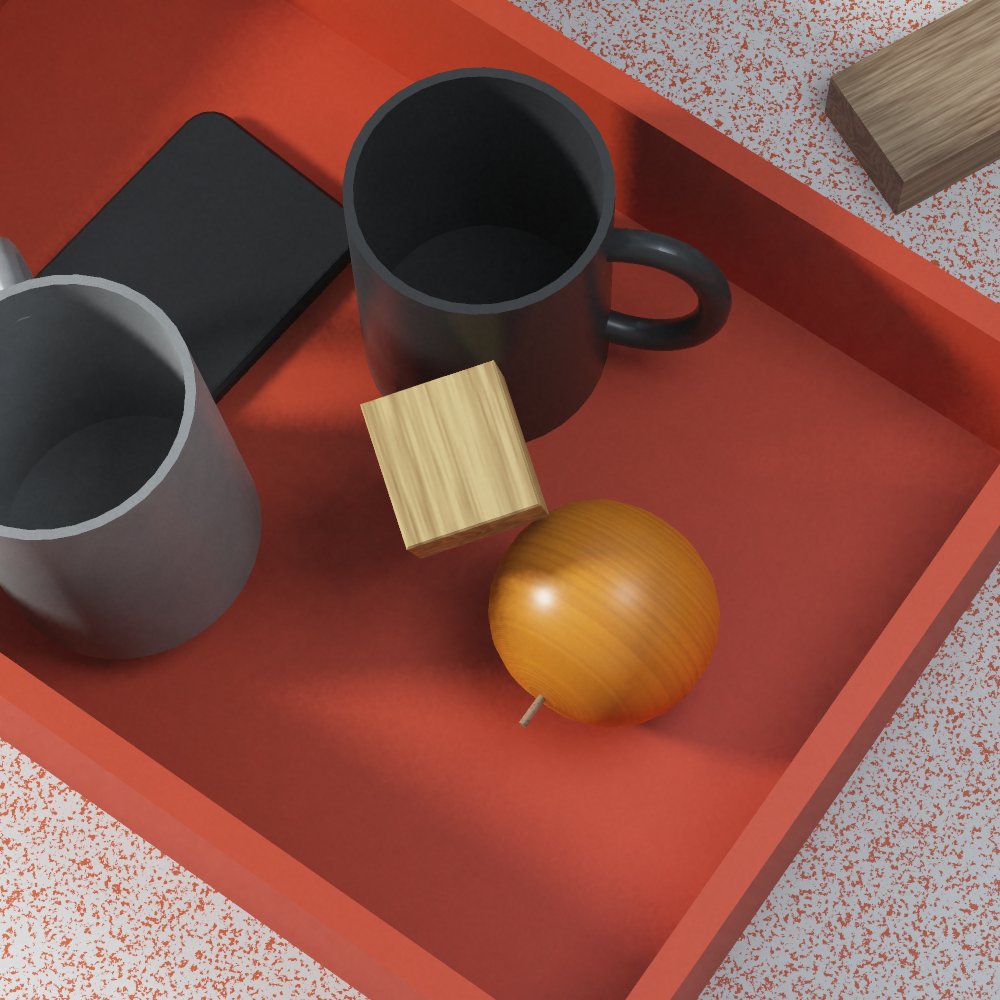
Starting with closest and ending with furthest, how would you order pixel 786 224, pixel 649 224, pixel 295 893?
pixel 295 893, pixel 786 224, pixel 649 224

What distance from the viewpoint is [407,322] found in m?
0.91

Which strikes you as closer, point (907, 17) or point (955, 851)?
point (955, 851)

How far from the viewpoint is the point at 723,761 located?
953 millimetres

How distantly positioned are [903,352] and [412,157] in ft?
0.53

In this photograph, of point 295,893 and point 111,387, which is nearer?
point 295,893

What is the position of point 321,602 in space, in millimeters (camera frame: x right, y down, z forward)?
(-55, 31, 973)

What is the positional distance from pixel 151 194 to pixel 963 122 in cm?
25.8

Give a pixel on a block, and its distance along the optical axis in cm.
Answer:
(454,460), 88.7 cm

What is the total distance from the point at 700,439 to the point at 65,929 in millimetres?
245

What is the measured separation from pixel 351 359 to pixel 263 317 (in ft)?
0.10

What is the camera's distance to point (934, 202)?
3.342 ft

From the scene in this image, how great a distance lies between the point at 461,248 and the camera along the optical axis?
39.69 inches

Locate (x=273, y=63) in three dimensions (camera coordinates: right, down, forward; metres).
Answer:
(-0.074, -0.142, 1.036)

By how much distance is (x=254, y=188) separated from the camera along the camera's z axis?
1012mm

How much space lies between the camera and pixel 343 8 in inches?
40.11

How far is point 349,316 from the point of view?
100.5 cm

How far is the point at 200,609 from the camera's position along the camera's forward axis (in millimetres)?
939
